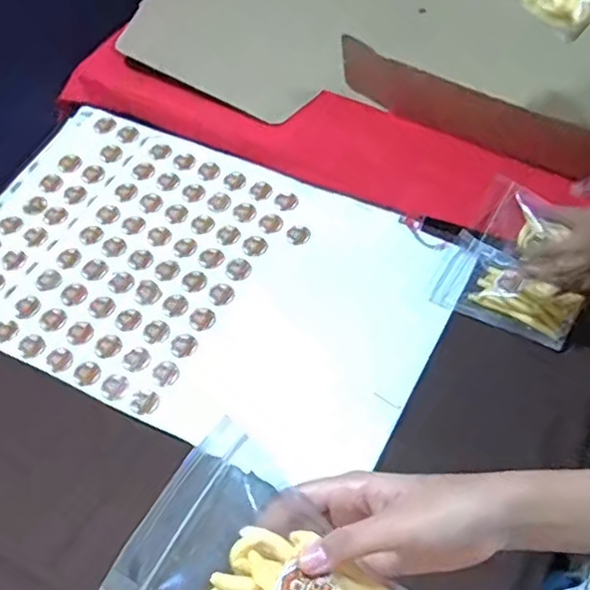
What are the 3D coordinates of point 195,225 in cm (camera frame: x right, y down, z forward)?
(-12.4, -8.6, 84.9)

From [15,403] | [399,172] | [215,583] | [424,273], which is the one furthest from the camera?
[399,172]

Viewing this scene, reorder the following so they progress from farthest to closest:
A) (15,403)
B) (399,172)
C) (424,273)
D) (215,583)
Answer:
(399,172)
(424,273)
(15,403)
(215,583)

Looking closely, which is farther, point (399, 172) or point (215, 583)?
point (399, 172)

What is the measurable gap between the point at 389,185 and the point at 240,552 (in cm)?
64.1

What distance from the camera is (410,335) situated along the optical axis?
742 millimetres

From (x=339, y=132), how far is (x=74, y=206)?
1.168ft

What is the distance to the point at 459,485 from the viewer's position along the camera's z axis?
0.340 metres

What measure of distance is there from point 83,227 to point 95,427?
0.288 meters

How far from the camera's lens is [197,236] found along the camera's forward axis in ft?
2.758

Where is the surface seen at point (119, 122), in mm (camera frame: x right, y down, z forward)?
(-239, -235, 948)

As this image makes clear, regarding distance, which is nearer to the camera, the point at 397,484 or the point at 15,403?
the point at 397,484

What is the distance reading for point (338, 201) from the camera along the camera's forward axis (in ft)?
2.750

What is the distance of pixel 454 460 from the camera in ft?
2.566

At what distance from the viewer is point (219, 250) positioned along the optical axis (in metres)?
0.817

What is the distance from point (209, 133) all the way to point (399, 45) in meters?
0.365

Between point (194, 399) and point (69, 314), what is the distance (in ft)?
0.620

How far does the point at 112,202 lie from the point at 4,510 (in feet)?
1.317

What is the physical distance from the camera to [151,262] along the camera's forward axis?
818mm

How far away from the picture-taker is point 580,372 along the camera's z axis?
70.2cm

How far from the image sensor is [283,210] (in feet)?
2.769

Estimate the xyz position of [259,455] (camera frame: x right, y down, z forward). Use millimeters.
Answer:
(-37, 168, 674)

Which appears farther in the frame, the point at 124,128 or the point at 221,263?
the point at 124,128
